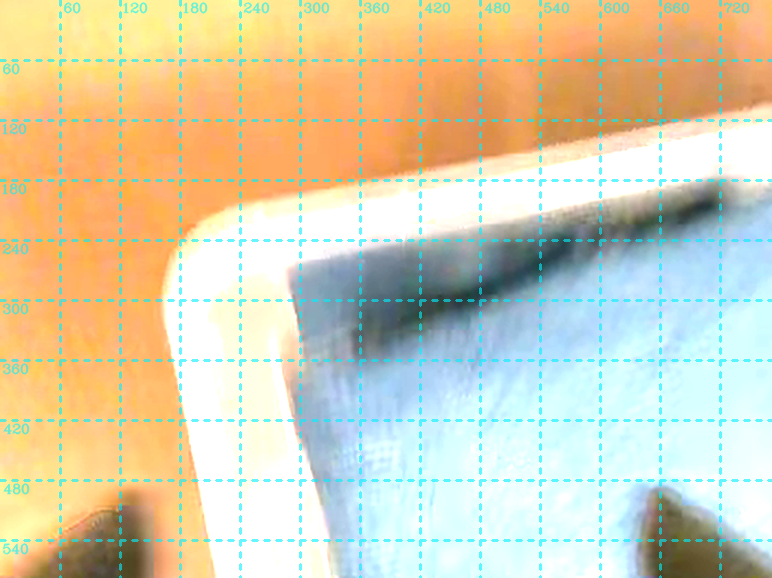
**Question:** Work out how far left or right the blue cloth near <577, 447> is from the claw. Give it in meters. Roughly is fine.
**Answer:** right 0.05 meters

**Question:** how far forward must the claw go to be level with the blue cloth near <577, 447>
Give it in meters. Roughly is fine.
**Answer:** 0.10 meters

